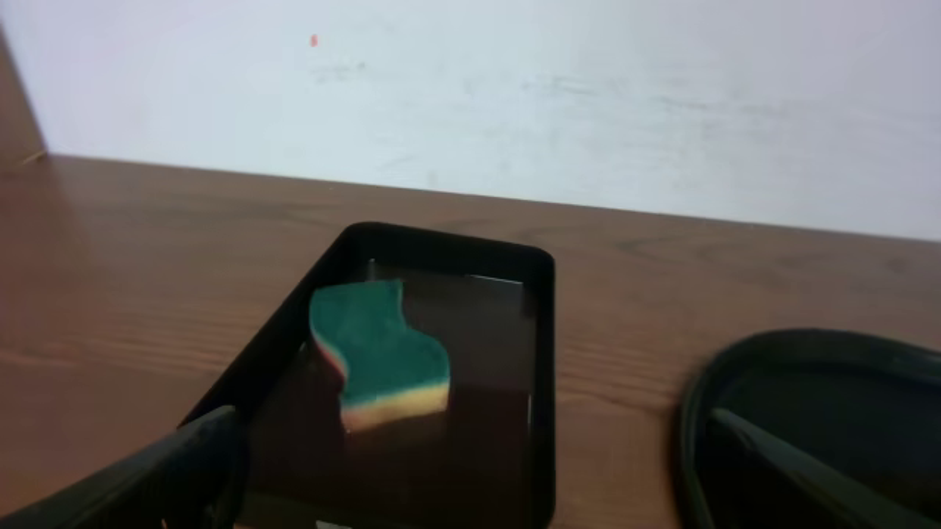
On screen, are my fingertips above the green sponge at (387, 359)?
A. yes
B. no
B. no
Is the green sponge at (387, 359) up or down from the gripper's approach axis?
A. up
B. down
B. down
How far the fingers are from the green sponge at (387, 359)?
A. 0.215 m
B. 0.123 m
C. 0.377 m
A. 0.215 m
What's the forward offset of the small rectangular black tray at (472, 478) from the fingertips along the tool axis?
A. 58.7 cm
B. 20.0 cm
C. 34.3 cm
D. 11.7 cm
D. 11.7 cm
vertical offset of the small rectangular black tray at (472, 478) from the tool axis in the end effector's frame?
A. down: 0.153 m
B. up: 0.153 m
A. down: 0.153 m
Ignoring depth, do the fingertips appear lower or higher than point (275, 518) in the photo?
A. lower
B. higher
B. higher
